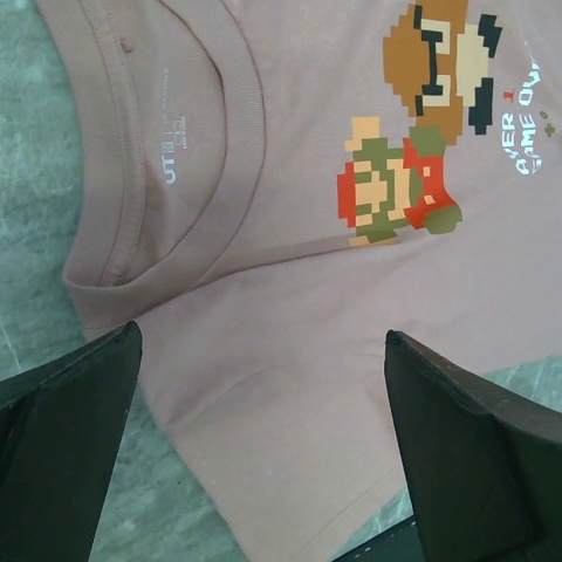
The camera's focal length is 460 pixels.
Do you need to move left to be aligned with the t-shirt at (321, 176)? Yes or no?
no
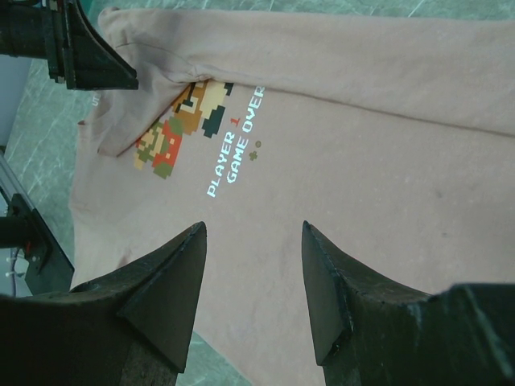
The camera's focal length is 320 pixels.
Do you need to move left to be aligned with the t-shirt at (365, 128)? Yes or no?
no
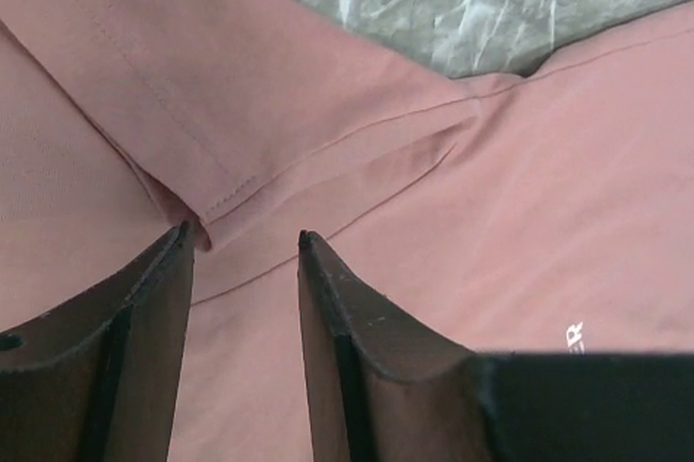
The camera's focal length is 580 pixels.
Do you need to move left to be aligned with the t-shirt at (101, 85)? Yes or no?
yes
